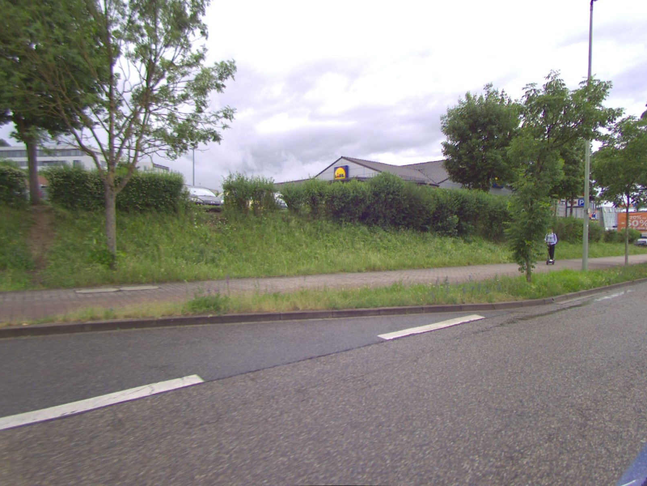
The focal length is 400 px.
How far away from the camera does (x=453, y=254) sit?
19.2 m

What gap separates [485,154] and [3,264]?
32.2 metres

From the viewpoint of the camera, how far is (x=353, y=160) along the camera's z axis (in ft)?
134

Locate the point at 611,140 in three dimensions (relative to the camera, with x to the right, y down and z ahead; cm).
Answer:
(1332, -455, 1790)

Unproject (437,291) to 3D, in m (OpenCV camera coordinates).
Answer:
(2.60, 1.05, 8.98)

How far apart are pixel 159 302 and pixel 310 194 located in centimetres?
1201

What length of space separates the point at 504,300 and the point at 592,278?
5.72 m

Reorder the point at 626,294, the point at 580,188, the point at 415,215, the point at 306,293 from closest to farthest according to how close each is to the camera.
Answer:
1. the point at 306,293
2. the point at 626,294
3. the point at 415,215
4. the point at 580,188

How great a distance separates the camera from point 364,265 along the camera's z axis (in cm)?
1531

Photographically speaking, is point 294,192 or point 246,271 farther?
point 294,192

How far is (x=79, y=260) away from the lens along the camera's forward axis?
35.7 ft

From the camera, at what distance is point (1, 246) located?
10980 mm

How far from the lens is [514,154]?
37.2 ft

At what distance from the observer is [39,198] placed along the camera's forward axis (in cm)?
1413

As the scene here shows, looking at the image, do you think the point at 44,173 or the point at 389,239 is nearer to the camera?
the point at 44,173

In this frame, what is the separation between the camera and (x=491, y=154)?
99.0 feet

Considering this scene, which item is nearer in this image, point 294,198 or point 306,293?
point 306,293

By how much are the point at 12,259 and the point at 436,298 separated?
34.6 feet

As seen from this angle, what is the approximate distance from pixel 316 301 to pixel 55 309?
174 inches

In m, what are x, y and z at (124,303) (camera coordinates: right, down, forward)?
(-3.36, 0.99, 6.99)

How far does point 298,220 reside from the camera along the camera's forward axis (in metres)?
18.7

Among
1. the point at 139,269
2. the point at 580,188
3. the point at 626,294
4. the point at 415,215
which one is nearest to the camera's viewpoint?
the point at 139,269

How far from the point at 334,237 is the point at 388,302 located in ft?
33.1
